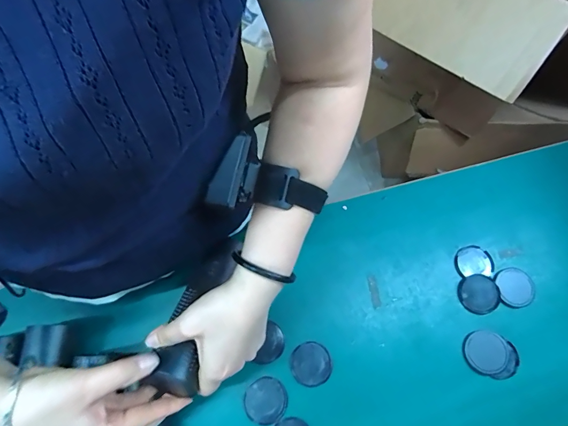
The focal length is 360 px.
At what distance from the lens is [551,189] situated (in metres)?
0.54

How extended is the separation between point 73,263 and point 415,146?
97.5 centimetres

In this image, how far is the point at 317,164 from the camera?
30.5 cm

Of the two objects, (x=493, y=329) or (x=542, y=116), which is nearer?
(x=493, y=329)

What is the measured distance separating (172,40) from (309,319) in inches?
15.28

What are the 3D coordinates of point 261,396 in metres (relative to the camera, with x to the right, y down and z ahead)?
(-0.026, 0.220, 0.433)

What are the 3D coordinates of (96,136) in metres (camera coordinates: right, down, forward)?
(-0.080, -0.033, 0.157)

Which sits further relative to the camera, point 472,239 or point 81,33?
point 472,239

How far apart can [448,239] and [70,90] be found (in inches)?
19.02

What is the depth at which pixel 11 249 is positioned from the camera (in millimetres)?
269

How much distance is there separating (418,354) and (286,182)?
0.30m

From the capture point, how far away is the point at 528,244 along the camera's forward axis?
1.655 ft

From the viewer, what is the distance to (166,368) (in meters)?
0.32

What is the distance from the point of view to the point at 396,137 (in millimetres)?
1167

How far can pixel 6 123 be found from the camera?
0.15 metres

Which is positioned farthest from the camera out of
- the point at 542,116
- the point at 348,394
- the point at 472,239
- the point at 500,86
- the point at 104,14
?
the point at 542,116

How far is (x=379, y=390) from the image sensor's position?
44.2 cm

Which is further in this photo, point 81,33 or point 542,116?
point 542,116

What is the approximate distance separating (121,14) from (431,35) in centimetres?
63.0

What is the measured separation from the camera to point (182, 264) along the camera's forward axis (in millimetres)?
419

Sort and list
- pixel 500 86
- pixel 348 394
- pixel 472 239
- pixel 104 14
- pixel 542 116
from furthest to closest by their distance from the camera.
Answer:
pixel 542 116 > pixel 500 86 > pixel 472 239 > pixel 348 394 > pixel 104 14

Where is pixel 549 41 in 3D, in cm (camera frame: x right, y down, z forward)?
(43.9, -28.3, 58.2)
